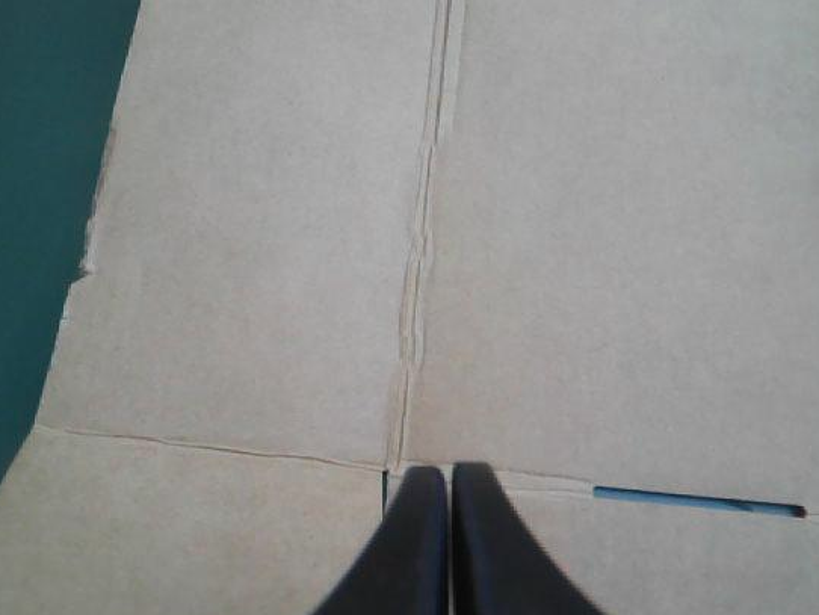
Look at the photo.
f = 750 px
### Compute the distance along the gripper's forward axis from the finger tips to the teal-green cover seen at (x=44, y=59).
18.9 cm from the fingertips.

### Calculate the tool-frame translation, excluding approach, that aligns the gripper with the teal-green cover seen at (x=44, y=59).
Move the gripper 14.4 cm left and 6.5 cm up.

